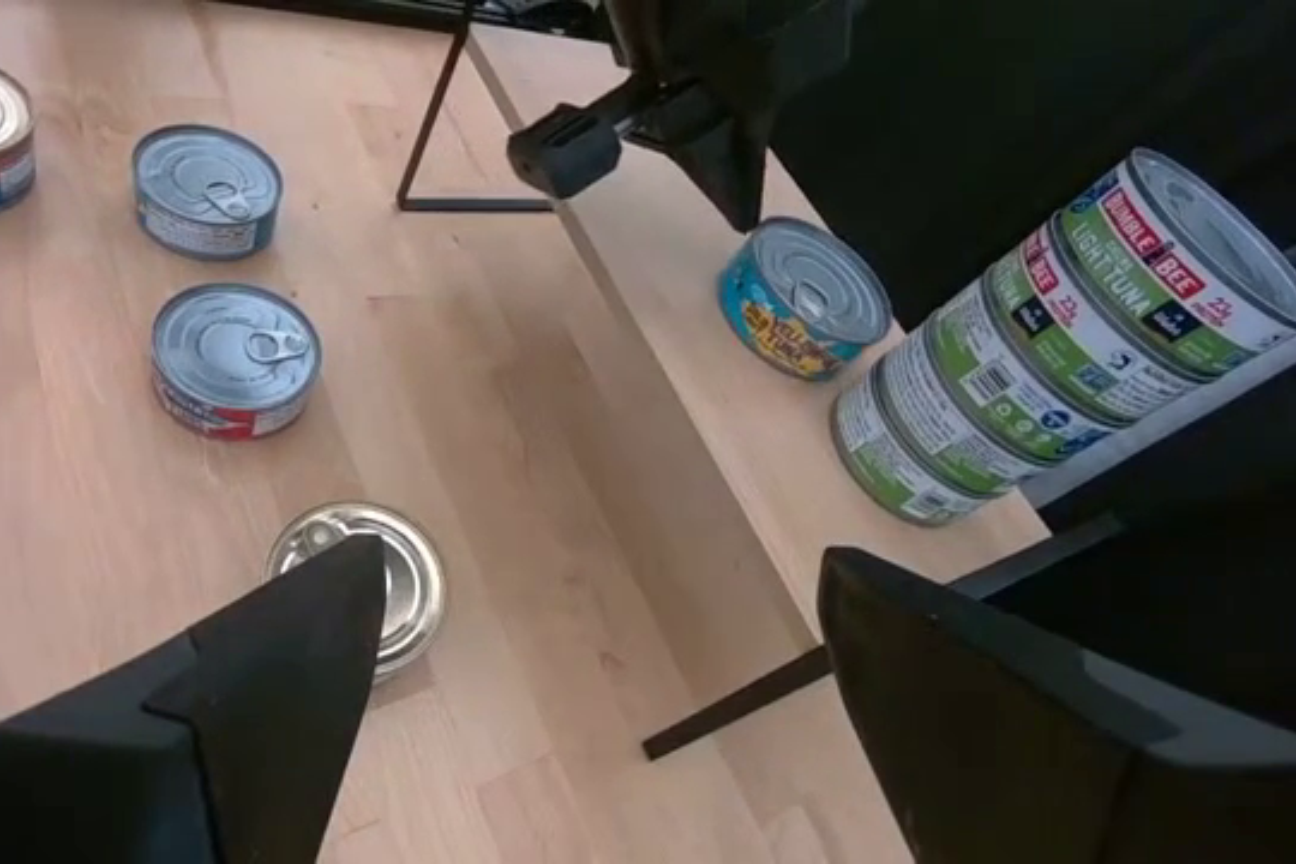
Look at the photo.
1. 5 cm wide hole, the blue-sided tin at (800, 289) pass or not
no
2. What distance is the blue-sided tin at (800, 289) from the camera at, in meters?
It's 0.380 m away.
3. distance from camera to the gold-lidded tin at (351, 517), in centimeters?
37.3 cm.
